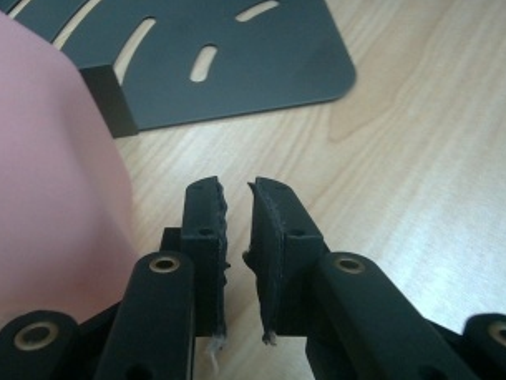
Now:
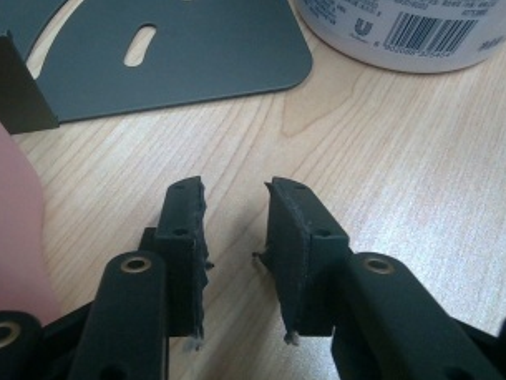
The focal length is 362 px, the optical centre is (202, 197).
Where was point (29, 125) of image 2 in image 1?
[115, 133]
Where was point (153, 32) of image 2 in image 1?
[214, 51]
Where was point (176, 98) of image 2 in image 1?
[236, 109]
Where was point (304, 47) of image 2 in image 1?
[348, 62]
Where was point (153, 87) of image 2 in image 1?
[216, 99]
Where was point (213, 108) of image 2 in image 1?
[268, 117]
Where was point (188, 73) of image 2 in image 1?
[246, 87]
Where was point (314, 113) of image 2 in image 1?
[358, 121]
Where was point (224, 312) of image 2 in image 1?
hidden
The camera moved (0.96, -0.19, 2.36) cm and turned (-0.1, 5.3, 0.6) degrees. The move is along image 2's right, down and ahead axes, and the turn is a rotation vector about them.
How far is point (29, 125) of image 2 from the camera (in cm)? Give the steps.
In image 1: (115, 133)
Lens distortion: small
Without the rotation = (115, 133) rotated by (0.1, -5.3, -0.6) degrees = (78, 132)
Shift in x = 78 - 29 = 49 px
Pixels from centre = 78 - 202 = -124 px
Depth = (focal length * move right - pixels from centre * move ahead) / shift = (362 * 0.96 - (-124) * 2.36) / 49 = (347.52 - (-292.64)) / 49 = 640.16 / 49 = 13.1 cm
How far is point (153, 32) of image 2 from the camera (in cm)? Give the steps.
In image 1: (214, 51)
Lens distortion: small
Without the rotation = (214, 51) rotated by (0.1, -5.3, -0.6) degrees = (179, 50)
Shift in x = 179 - 153 = 26 px
Pixels from centre = 179 - 202 = -23 px
Depth = (focal length * move right - pixels from centre * move ahead) / shift = (362 * 0.96 - (-23) * 2.36) / 26 = (347.52 - (-54.28)) / 26 = 401.8 / 26 = 15.5 cm
